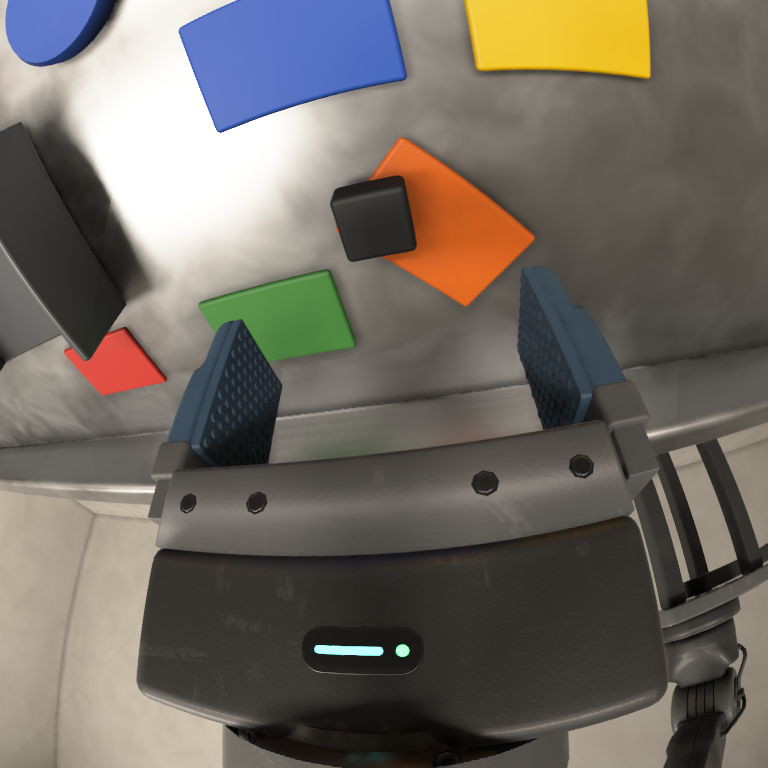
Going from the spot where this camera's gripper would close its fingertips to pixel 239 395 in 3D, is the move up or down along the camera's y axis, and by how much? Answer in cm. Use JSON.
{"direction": "down", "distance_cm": 2.2}

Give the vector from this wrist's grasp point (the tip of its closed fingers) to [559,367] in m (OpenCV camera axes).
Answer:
(0.044, 0.014, -0.041)

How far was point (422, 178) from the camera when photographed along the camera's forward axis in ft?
0.514

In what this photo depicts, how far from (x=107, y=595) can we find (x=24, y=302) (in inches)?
136.22

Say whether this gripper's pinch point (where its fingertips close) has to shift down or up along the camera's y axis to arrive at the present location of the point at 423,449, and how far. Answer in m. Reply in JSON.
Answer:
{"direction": "down", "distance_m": 0.030}

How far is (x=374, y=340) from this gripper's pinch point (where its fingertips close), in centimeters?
11.3

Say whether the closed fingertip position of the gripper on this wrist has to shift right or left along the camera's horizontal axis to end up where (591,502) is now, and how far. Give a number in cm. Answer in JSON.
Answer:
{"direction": "right", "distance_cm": 3.4}

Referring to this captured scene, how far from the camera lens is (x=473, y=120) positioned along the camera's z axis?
138 millimetres

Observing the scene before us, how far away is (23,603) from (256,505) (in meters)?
3.817

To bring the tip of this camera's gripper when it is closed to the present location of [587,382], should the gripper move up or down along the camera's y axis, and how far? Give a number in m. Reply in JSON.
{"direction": "down", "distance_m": 0.018}

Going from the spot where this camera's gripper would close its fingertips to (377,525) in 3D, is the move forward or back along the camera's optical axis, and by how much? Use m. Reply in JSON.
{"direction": "back", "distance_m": 0.070}

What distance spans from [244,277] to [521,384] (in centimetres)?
20.9

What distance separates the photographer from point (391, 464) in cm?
6.8

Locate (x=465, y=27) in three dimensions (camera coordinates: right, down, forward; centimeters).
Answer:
(3.4, -14.9, 10.3)

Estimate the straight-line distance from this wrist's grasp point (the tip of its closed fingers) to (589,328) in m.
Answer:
0.069

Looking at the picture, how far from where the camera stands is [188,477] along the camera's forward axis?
75 mm

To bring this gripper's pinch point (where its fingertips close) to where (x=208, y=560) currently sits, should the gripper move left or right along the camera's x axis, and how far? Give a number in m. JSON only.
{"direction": "left", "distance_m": 0.034}

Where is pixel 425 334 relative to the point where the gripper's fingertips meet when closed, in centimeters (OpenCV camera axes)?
(2.6, -1.4, 10.8)

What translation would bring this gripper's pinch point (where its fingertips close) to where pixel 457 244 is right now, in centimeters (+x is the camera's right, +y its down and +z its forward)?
(3.8, -5.5, 5.4)

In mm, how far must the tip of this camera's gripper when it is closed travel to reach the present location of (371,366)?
131
